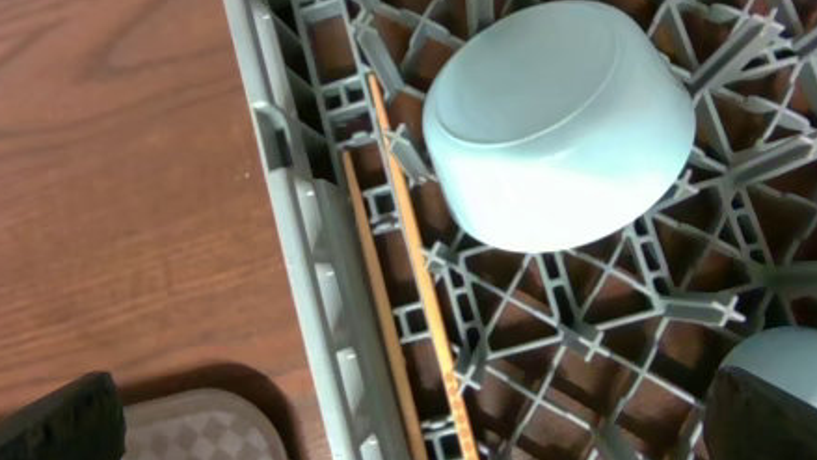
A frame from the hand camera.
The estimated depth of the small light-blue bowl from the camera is 22.7 centimetres.
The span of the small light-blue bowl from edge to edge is 10.2 centimetres.
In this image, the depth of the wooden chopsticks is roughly 31.7 centimetres.
